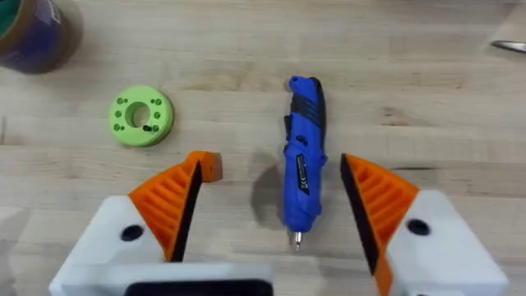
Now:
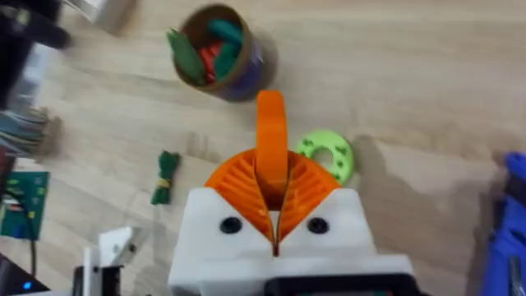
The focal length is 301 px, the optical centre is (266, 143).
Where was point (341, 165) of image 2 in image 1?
[159, 116]
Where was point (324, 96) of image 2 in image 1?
[135, 54]
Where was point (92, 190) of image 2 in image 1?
out of view
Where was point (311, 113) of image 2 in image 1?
[125, 73]
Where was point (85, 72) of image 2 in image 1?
out of view
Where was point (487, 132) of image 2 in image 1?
[278, 67]
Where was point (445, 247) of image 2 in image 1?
[260, 171]
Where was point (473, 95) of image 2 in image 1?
[263, 37]
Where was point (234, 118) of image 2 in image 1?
[38, 92]
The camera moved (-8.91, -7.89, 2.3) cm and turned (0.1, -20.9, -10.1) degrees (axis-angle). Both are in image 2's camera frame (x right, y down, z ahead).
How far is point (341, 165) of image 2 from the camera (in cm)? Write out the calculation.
Same point in image 1: (159, 116)
Lens distortion: small
Without the rotation = (159, 116) rotated by (-0.1, 20.9, 10.1) degrees = (278, 110)
Shift in x = 278 - 341 = -63 px
Pixels from centre = 278 - 266 = 12 px
Depth = (focal length · move right - pixels from centre · move ahead) / shift = (301 · (-8.91) - 12 · 2.3) / (-63) = (-2681.91 - 27.6) / (-63) = -2709.51 / (-63) = 43.0 cm
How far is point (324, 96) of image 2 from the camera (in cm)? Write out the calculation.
Same point in image 1: (135, 54)
Lens distortion: small
Without the rotation = (135, 54) rotated by (-0.1, 20.9, 10.1) degrees = (268, 50)
Shift in x = 268 - 324 = -56 px
Pixels from centre = 268 - 266 = 2 px
Depth = (focal length · move right - pixels from centre · move ahead) / shift = (301 · (-8.91) - 2 · 2.3) / (-56) = (-2681.91 - 4.6) / (-56) = -2686.51 / (-56) = 48.0 cm
